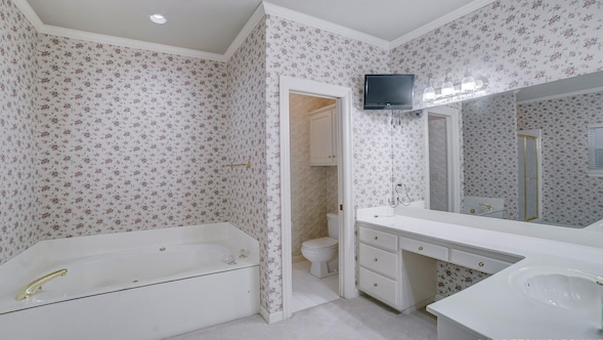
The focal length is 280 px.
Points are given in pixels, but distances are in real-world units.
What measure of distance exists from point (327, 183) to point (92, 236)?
282cm

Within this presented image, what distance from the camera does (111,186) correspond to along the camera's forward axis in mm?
2819

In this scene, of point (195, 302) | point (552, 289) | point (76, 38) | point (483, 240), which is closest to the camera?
point (552, 289)

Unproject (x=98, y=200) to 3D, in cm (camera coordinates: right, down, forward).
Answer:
(-201, 30, 278)

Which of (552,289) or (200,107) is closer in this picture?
(552,289)

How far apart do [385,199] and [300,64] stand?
1.61 meters

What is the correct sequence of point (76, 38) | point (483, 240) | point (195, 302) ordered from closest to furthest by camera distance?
point (483, 240) < point (195, 302) < point (76, 38)

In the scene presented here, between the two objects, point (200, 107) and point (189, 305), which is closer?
point (189, 305)

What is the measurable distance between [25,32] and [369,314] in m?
3.71

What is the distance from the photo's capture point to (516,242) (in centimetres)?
183

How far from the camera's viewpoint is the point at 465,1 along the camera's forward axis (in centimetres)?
221

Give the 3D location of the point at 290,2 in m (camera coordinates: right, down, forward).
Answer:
(-0.09, -1.35, 2.23)

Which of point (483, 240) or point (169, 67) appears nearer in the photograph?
point (483, 240)

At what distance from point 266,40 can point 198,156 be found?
62.3 inches

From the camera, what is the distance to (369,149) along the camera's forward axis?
9.26 feet

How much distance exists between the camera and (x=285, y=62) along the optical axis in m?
2.37

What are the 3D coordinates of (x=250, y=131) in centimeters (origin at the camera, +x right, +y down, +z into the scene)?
(-48, -36, 263)

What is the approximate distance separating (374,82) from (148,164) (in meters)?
2.48

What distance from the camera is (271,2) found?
2.23 m

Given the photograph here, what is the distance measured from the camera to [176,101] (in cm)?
310

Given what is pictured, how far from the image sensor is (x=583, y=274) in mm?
1211

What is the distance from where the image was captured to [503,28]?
2077mm

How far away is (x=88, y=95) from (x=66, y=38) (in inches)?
21.5
